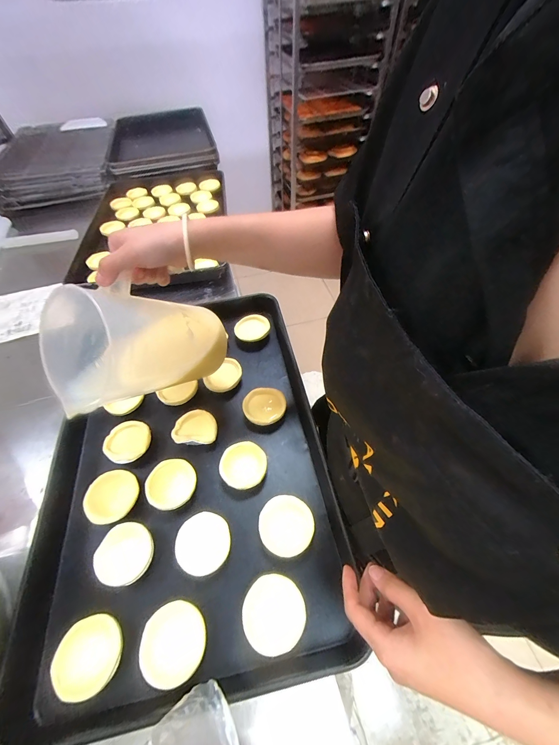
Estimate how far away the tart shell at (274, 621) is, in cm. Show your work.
Endpoints: (274, 573), (274, 657)
Physical size ≈ 10.0 cm
Size in the image = 657 − 573 = 84 px
Focal length ≈ 300 px
Distance from the camera = focal length × physical size ÷ size in the image = 300 × 10.0 ÷ 84 = 35.7 cm
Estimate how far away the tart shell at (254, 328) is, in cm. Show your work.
Endpoints: (234, 328), (271, 328)
Physical size ≈ 7.8 cm
Size in the image = 271 − 234 = 37 px
Distance from the camera = focal length × physical size ÷ size in the image = 300 × 7.8 ÷ 37 = 63.2 cm
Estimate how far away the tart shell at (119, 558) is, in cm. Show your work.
Endpoints: (123, 522), (123, 587)
Physical size ≈ 8.5 cm
Size in the image = 587 − 522 = 65 px
Distance from the camera = focal length × physical size ÷ size in the image = 300 × 8.5 ÷ 65 = 39.2 cm
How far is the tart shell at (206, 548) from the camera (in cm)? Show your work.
Endpoints: (202, 511), (202, 577)
Physical size ≈ 8.8 cm
Size in the image = 577 − 511 = 66 px
Distance from the camera = focal length × physical size ÷ size in the image = 300 × 8.8 ÷ 66 = 40.0 cm
